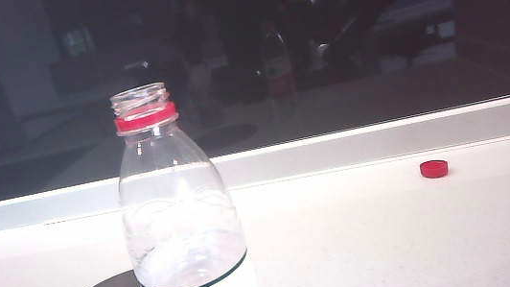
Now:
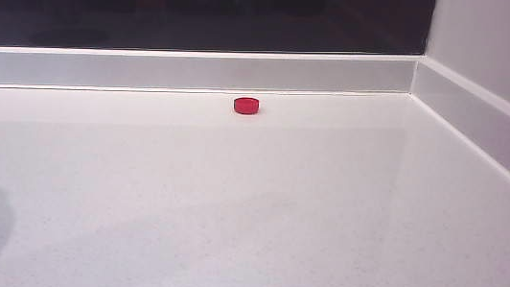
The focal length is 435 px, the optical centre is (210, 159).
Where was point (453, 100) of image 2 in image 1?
out of view
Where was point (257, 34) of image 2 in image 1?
[419, 97]
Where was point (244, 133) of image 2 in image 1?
[448, 199]
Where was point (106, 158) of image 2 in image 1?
[327, 248]
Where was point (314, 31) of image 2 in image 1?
[480, 80]
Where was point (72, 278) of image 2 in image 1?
out of view
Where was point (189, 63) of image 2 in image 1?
[358, 140]
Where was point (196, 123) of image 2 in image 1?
[390, 197]
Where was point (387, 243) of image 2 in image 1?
out of view
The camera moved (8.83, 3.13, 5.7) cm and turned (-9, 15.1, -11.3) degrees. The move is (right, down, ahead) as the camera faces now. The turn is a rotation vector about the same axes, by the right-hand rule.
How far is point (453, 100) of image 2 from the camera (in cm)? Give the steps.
In image 1: out of view, so can't triangulate
Depth by eye ≈ 56.0 cm
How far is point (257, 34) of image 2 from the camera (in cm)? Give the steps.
In image 1: (419, 97)
Lens distortion: small
Corrected for the turn = (419, 97) rotated by (9, -15.1, 11.3) degrees = (309, 63)
Disparity in x = 309 - 257 = 52 px
Pixels from centre = 309 - 210 = 99 px
Depth = (focal length * move right - pixels from centre * move ahead) / disparity = (435 * 8.83 - 99 * 5.7) / 52 = (3841.05 - 564.3) / 52 = 3276.75 / 52 = 63.0 cm
